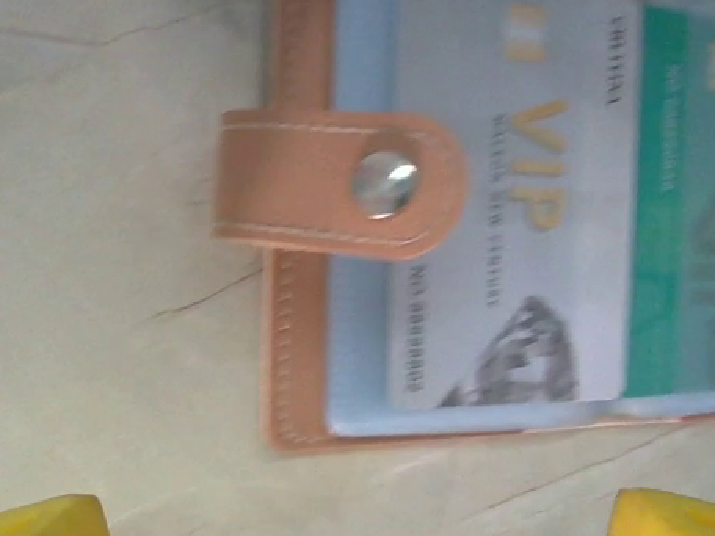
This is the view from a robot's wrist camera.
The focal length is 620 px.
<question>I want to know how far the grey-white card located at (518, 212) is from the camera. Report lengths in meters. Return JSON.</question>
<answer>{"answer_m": 0.125}</answer>
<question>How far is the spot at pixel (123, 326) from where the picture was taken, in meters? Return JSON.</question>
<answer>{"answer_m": 0.112}</answer>
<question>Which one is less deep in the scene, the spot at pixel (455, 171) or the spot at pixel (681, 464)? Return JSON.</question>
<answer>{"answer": "spot at pixel (455, 171)"}</answer>
